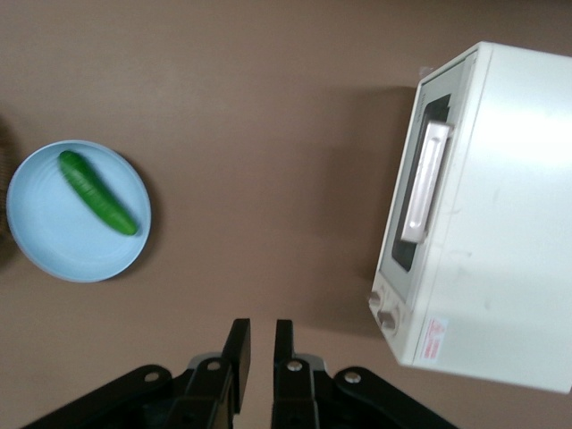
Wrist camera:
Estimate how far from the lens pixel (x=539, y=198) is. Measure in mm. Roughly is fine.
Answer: 363
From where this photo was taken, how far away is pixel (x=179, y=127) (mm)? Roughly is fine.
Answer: 552
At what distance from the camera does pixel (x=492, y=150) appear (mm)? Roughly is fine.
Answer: 354
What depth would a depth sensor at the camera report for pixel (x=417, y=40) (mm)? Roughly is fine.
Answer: 533
